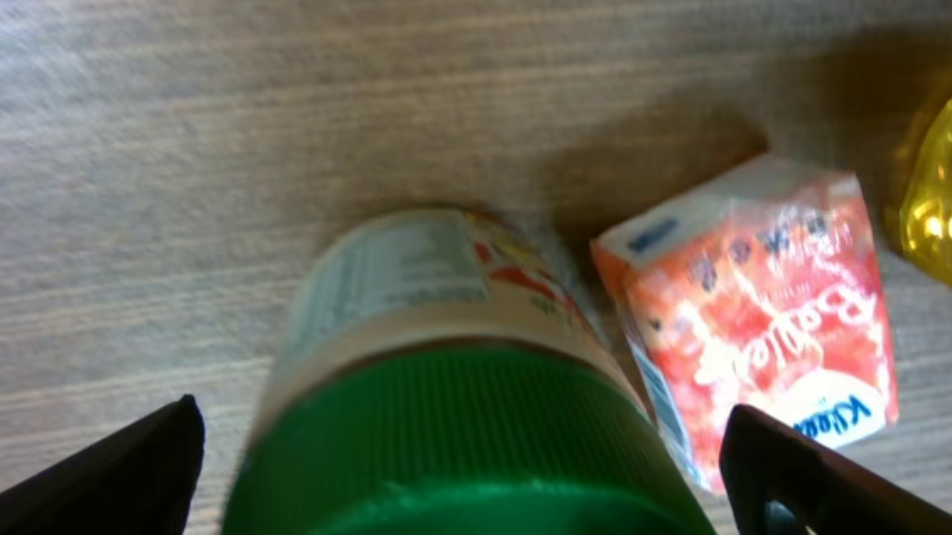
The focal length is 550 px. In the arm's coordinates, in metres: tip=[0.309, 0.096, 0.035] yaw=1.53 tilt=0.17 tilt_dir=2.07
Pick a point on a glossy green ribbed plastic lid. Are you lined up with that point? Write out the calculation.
Glossy green ribbed plastic lid: pixel (465, 439)
Where the gripper would land: (435, 307)
Offset right in the picture: about -0.003 m
Offset up in the picture: about 0.023 m, after correcting for the viewing angle (in raw pixels, the point is below the landing spot)
Picture right, in the arm's axes = (cos(yaw), sin(yaw)) = (cos(1.53), sin(1.53)) = (0.041, 0.999)
Picture up, in the arm's axes = (-sin(yaw), cos(yaw)) = (-0.999, 0.041)
Move = offset right * picture right + offset up * picture up = -0.003 * (0.041, 0.999) + 0.023 * (-0.999, 0.041) = (-0.023, -0.002) m
New position = tip + move = (0.309, 0.096) + (-0.023, -0.002) = (0.286, 0.094) m
Length of the move = sqrt((-0.023)^2 + (-0.002)^2) = 0.023 m
Lined up (within 0.02 m)? 0.023 >= 0.02, so no
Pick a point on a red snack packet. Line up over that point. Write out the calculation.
Red snack packet: pixel (740, 270)
Where the gripper would land: (435, 307)
Offset right in the picture: about 0.061 m
Offset up in the picture: about 0.019 m
Picture right, in the arm's axes = (cos(yaw), sin(yaw)) = (cos(1.53), sin(1.53)) = (0.041, 0.999)
Picture up, in the arm's axes = (-sin(yaw), cos(yaw)) = (-0.999, 0.041)
Move = offset right * picture right + offset up * picture up = 0.061 * (0.041, 0.999) + 0.019 * (-0.999, 0.041) = (-0.016, 0.062) m
New position = tip + move = (0.309, 0.096) + (-0.016, 0.062) = (0.293, 0.158) m
Length of the move = sqrt((-0.016)^2 + 0.062^2) = 0.064 m
Lined up already (within 0.02 m)? 0.064 >= 0.02, so no
